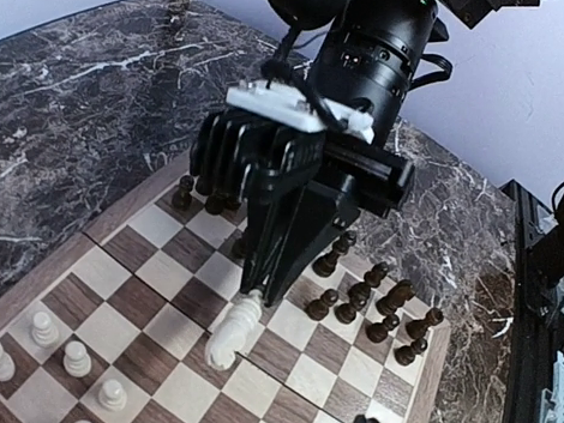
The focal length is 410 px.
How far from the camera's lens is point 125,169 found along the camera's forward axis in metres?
0.348

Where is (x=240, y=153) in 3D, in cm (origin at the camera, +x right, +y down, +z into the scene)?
(-1.3, -1.8, 13.0)

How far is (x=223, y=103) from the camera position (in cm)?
47.0

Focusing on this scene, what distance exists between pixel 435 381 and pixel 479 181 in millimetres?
403

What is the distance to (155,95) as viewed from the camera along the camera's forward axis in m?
0.434

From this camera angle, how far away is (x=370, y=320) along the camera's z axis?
1.023 ft

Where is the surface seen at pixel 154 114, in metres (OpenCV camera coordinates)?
(-0.133, -0.103, 0.410)

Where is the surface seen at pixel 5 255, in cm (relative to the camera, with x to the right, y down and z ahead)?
(-20.0, 3.1, 25.1)

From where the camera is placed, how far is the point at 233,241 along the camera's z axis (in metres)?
0.311

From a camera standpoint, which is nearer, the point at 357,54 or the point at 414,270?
the point at 357,54

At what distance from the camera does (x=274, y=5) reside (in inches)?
8.05

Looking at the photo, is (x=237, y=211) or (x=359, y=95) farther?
(x=237, y=211)

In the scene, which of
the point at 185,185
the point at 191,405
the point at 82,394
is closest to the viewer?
the point at 82,394

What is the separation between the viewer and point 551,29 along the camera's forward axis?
0.510 meters

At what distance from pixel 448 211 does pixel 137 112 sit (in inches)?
15.48

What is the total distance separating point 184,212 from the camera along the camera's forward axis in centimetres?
31.1

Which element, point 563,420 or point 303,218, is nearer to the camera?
point 303,218

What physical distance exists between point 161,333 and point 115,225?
0.087 metres

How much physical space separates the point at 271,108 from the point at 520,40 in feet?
1.987

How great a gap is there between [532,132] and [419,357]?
514mm

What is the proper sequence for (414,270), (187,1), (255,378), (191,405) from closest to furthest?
(191,405) → (255,378) → (414,270) → (187,1)

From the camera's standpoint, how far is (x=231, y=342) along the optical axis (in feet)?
0.618

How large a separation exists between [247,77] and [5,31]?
343 millimetres
